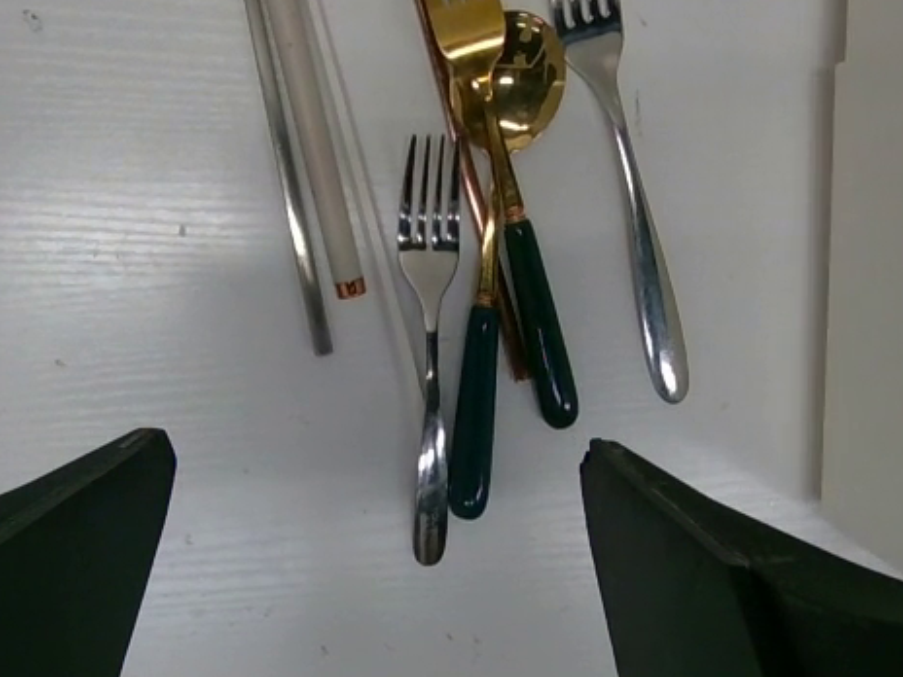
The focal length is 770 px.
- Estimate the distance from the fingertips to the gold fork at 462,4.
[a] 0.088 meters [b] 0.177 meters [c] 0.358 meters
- [b] 0.177 meters
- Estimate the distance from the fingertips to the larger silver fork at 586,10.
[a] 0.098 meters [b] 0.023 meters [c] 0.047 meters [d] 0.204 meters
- [d] 0.204 meters
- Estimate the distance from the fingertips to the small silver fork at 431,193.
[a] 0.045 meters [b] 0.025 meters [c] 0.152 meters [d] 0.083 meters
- [c] 0.152 meters
